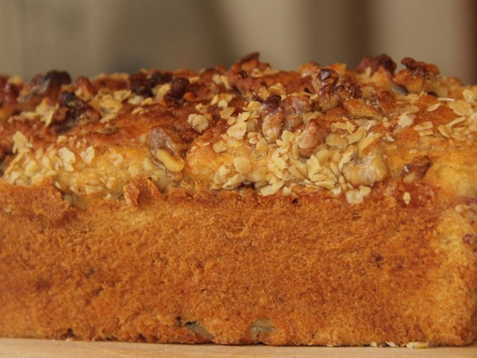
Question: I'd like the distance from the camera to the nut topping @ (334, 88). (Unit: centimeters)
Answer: 35.9

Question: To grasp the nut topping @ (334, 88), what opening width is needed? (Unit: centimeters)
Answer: 1.5

